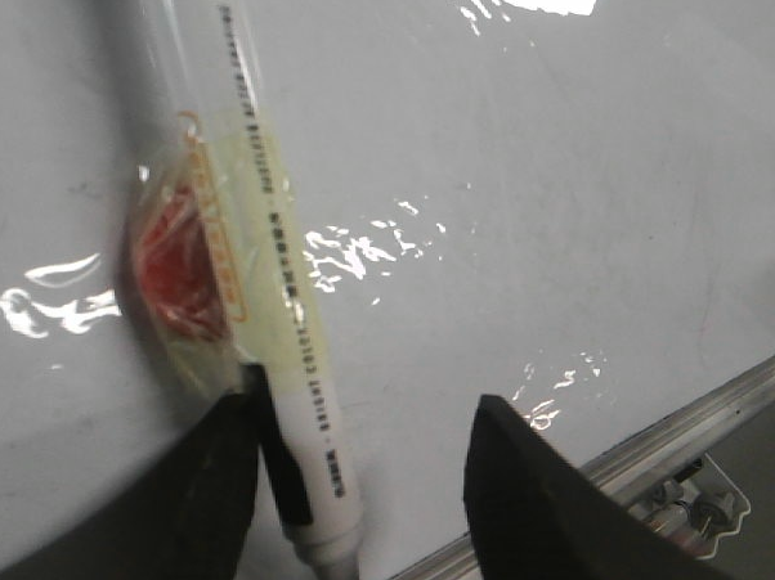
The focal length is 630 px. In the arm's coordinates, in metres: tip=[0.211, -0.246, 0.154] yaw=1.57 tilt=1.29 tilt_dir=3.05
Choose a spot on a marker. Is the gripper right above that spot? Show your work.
Marker: pixel (196, 23)
Where the gripper would land: (297, 545)
Error right in the image ≈ -0.048 m
Error up in the image ≈ 0.029 m
Image right, in the arm's axes = (cos(yaw), sin(yaw)) = (cos(1.57), sin(1.57)) = (0.001, 1.000)
Image up, in the arm's axes = (-sin(yaw), cos(yaw)) = (-1.000, 0.001)
Move = error right × image right + error up × image up = -0.048 × (0.001, 1.000) + 0.029 × (-1.000, 0.001) = (-0.029, -0.048) m
Goal = tip + move = (0.211, -0.246) + (-0.029, -0.048) = (0.182, -0.294) m
Length of the move = √((-0.029)² + (-0.048)²) = 0.056 m
Lined up (within 0.02 m)? 0.056 ≥ 0.02, so no
